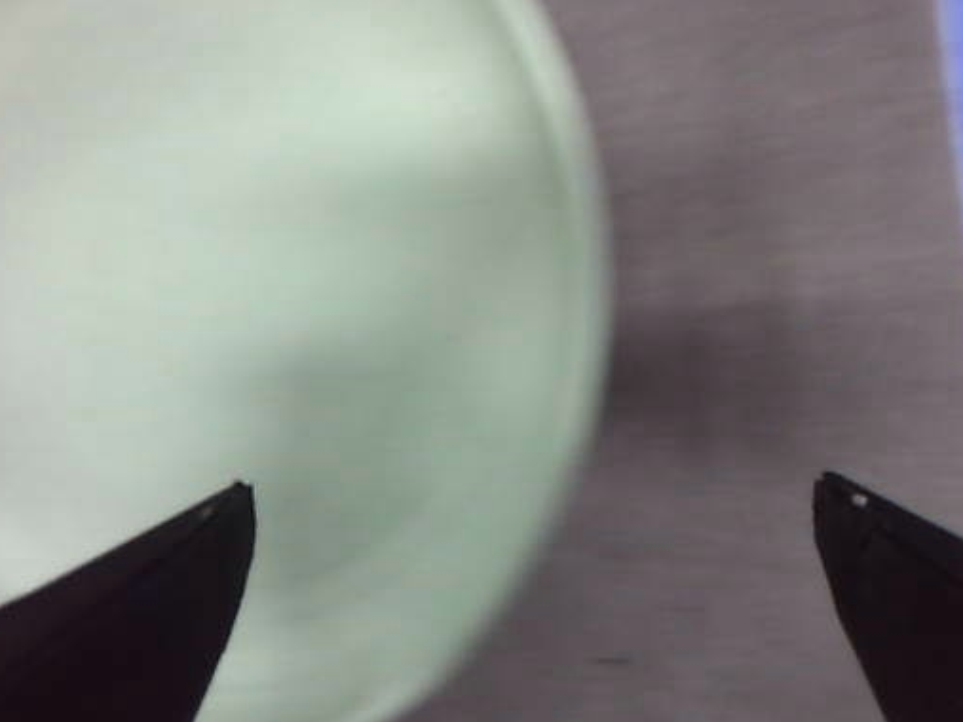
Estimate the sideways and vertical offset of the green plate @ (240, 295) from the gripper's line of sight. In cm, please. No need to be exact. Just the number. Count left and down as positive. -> 7, -1
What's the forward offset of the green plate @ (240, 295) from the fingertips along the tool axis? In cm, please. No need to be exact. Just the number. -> 9
